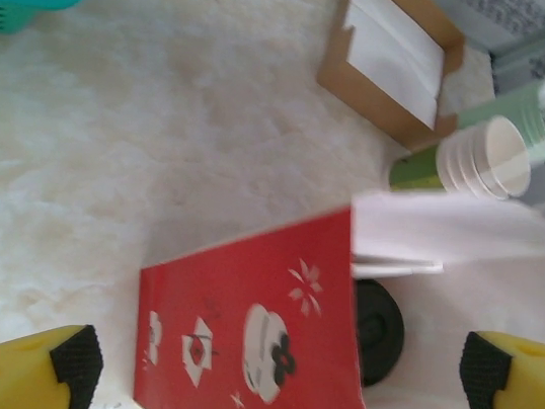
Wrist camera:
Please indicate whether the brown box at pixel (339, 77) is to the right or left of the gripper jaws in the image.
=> Right
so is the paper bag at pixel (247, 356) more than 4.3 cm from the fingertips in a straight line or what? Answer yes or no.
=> Yes
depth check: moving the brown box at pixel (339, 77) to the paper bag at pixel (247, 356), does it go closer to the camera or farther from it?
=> Closer
